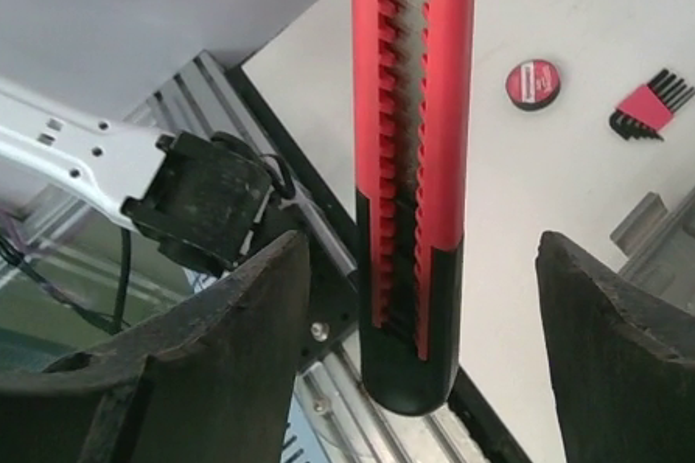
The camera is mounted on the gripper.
> Swinging the camera right or left would put the small round red disc at (532, 86) closer to the centre of view. Which is it?
right
> To approach the small round red disc at (532, 86), should a gripper at the image's centre head left or right in the picture?
right
